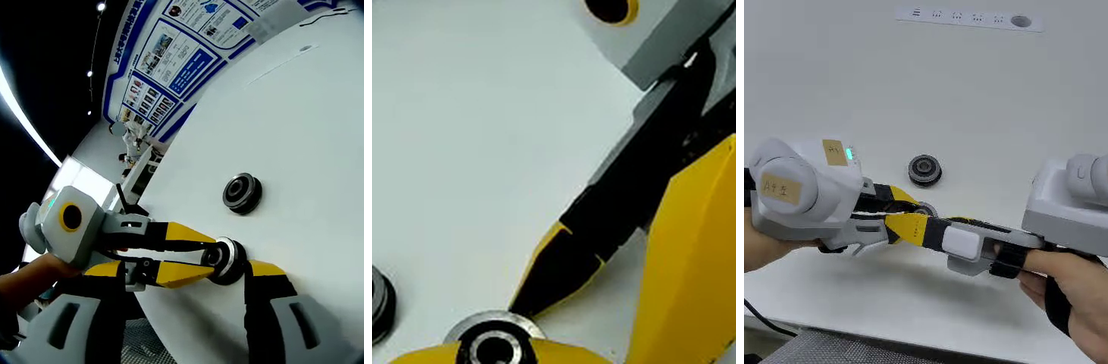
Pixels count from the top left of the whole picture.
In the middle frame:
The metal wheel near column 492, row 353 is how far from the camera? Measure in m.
About 0.122m from the camera.
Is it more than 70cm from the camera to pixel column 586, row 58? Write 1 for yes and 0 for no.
0
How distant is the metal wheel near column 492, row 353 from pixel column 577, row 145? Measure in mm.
180mm or so.
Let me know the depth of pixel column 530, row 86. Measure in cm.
That's 35.9cm.
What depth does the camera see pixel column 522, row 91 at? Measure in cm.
34.7cm.
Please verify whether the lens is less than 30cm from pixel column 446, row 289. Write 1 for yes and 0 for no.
1
